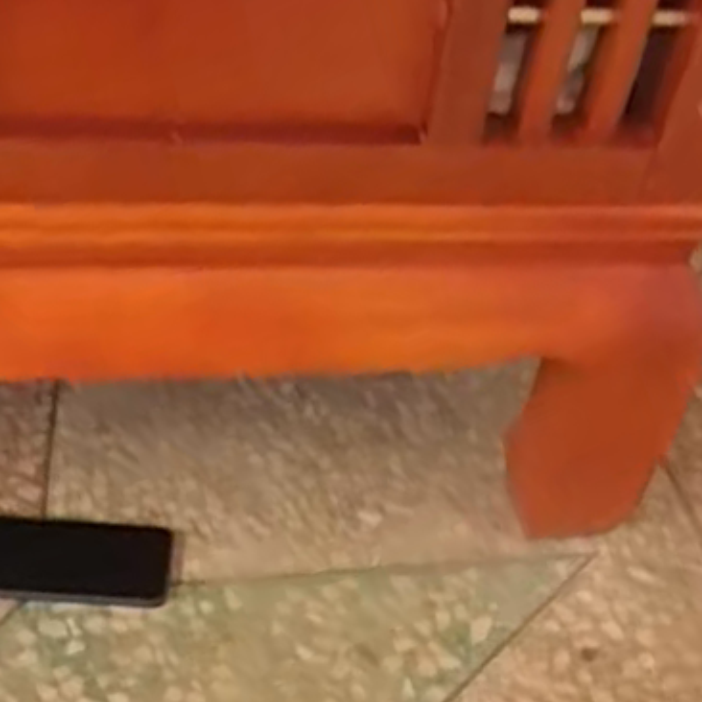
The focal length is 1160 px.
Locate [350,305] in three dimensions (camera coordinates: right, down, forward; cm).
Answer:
(-0.1, -2.9, 77.0)

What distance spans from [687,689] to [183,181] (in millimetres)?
554

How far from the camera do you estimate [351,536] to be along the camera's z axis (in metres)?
0.990

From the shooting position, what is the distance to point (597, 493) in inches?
36.74

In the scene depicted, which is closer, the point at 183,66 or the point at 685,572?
the point at 183,66

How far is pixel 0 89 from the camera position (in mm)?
699

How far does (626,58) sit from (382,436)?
46.0 centimetres

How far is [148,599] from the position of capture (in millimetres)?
912

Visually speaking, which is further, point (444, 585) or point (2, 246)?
point (444, 585)

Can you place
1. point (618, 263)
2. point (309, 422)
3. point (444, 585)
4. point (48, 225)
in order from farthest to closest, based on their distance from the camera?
point (309, 422), point (444, 585), point (618, 263), point (48, 225)

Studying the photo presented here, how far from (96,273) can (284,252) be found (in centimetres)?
12.0

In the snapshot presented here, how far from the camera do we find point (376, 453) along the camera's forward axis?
1.075 metres

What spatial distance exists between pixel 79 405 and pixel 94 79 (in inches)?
16.46

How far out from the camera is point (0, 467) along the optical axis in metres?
0.991

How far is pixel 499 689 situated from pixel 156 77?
1.695 feet

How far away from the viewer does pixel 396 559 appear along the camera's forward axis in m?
0.971

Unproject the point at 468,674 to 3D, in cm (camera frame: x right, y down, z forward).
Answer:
(9.2, 25.1, 89.4)

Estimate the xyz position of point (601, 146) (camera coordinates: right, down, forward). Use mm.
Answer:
(158, -129, 746)

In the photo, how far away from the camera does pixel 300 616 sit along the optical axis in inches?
36.12

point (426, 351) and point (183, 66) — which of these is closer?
point (183, 66)

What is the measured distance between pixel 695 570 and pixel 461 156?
465 mm

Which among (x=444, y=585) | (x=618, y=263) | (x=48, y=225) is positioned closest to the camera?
(x=48, y=225)

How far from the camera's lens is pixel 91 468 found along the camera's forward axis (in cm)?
102.7
